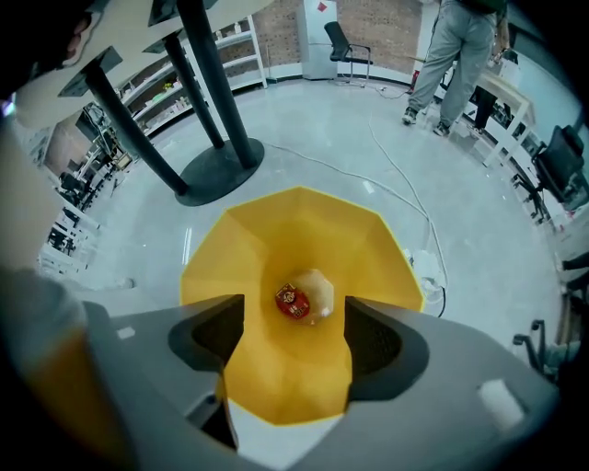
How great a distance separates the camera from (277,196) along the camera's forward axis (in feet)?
0.496

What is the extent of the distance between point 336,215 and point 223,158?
0.811 m

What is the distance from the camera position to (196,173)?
2.199ft

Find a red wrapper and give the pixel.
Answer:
[292,301]

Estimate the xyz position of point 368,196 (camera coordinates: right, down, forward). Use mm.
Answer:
(273, -126, 481)

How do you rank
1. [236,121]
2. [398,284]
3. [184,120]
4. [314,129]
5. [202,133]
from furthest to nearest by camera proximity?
[184,120] > [202,133] > [314,129] > [236,121] > [398,284]

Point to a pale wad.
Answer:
[319,290]

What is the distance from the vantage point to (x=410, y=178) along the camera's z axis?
19.94 inches

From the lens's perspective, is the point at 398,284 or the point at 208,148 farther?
the point at 208,148

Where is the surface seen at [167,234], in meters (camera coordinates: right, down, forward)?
(-0.600, 0.020, 0.511)

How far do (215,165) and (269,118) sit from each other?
0.632 m

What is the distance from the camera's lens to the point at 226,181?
1.946 feet

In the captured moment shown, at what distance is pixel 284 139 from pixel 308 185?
41.2 cm

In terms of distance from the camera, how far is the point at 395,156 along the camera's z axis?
1.902 ft

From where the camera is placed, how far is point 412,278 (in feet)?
0.313

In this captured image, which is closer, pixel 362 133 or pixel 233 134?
pixel 233 134

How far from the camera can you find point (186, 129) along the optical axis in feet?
4.029

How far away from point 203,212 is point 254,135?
61.6 cm

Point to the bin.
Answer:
(277, 231)

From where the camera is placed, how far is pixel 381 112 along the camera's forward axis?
2.883 ft
